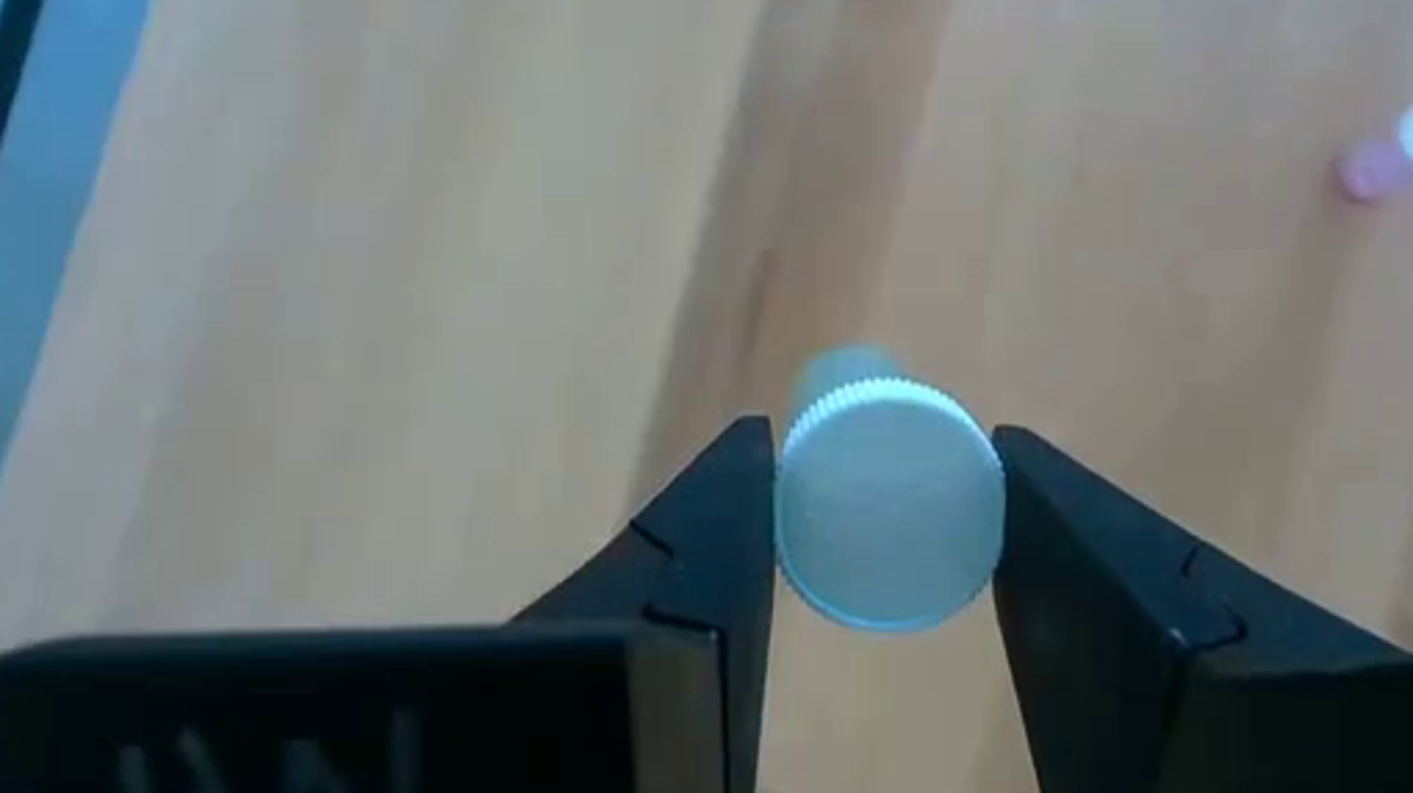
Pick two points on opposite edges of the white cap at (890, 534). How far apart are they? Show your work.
Physical span ≈ 2.7 cm
Opposite edges: (890, 378), (890, 630)
Apparent span = 630 - 378 = 252 px
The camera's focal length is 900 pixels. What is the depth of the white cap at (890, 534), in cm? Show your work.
Depth = focal length × physical span / apparent span = 900 × 2.7 / 252 = 9.6 cm
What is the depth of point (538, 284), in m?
0.263
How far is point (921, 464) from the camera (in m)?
0.093
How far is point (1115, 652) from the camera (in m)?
0.067
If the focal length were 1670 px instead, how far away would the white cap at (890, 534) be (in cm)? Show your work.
Depth = focal length × physical span / apparent span = 1670 × 2.7 / 252 = 17.9 cm
